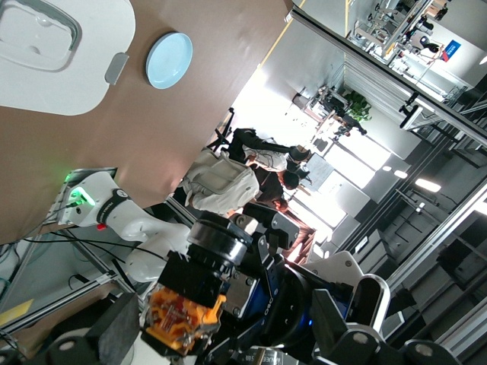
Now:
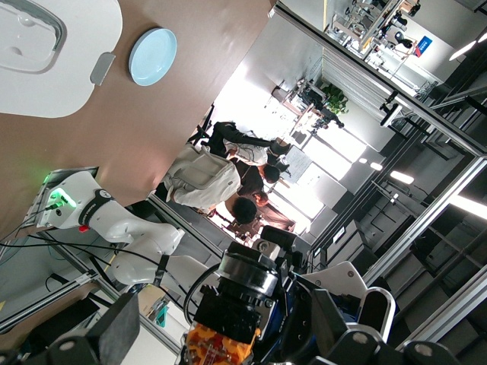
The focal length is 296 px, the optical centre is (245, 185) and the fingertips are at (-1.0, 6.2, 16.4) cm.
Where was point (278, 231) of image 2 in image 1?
[263, 209]
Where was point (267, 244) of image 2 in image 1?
[244, 218]
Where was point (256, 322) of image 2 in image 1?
[219, 286]
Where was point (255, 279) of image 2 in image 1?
[222, 246]
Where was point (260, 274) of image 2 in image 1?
[228, 241]
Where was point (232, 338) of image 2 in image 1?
[192, 300]
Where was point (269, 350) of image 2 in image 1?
[248, 328]
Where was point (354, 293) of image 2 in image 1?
[348, 281]
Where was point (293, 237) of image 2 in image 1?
[273, 213]
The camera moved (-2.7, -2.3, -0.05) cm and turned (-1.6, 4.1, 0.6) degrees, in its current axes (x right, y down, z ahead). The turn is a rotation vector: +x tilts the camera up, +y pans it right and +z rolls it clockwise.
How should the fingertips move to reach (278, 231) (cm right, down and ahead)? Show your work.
Same point in image 1: (263, 209)
Lens distortion: small
With the camera's turn undone = (263, 209) rotated by (1.6, -4.1, -0.6) degrees = (242, 201)
Shift in x = 242 − 278 = -36 px
Pixels from centre = 242 − 245 = -3 px
Depth = (focal length × move right − pixels from centre × move ahead) / shift = (296 × (-2.7) − (-3) × (-0.05)) / (-36) = (-799.2 − 0.15) / (-36) = -799.35 / (-36) = 22.2 cm
Right of the camera = (x − centre x) × depth / focal length = (278 − 245) × 22.2 / 296 = 2.5 cm
Down from the camera = (y − centre y) × depth / focal length = (231 − 185) × 22.2 / 296 = 3.4 cm
From the fingertips = (right, down, depth) − fingertips = (2.5, 3.4, 22.2) − (-1.0, 6.2, 16.4) = (3.5, -2.8, 5.8) cm
Between the fingers? no
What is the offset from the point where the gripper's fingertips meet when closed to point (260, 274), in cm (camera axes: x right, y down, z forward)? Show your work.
Same point in image 1: (228, 241)
Lens distortion: small
With the camera's turn undone = (228, 241) rotated by (1.6, -4.1, -0.6) degrees = (207, 233)
Shift in x = 207 − 260 = -53 px
Pixels from centre = 207 − 245 = -38 px
Depth = (focal length × move right − pixels from centre × move ahead) / shift = (296 × (-2.7) − (-38) × (-0.05)) / (-53) = (-799.2 − 1.9) / (-53) = -801.1 / (-53) = 15.1 cm
Right of the camera = (x − centre x) × depth / focal length = (260 − 245) × 15.1 / 296 = 0.8 cm
Down from the camera = (y − centre y) × depth / focal length = (274 − 185) × 15.1 / 296 = 4.5 cm
From the fingertips = (right, down, depth) − fingertips = (0.8, 4.5, 15.1) − (-1.0, 6.2, 16.4) = (1.8, -1.7, -1.3) cm
Between the fingers? maybe
